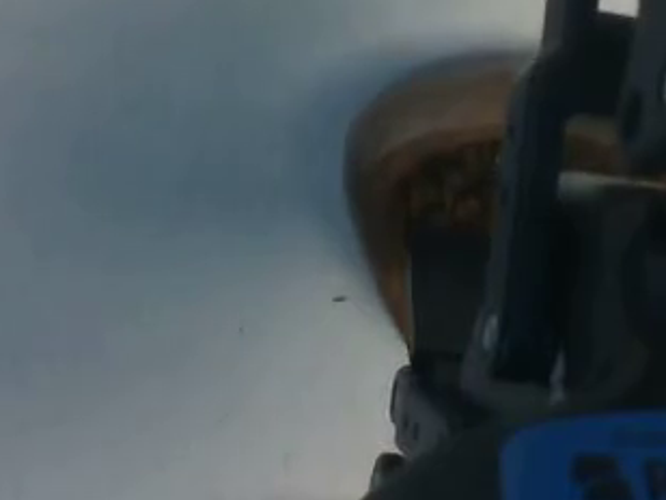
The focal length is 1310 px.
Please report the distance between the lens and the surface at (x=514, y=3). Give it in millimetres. Approx. 278 mm.
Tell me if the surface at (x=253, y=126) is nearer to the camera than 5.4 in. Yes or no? No.
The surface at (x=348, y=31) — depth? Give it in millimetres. Approx. 282 mm.
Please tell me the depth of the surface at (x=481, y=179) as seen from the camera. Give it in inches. Approx. 10.8 in.
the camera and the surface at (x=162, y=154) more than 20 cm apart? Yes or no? Yes.
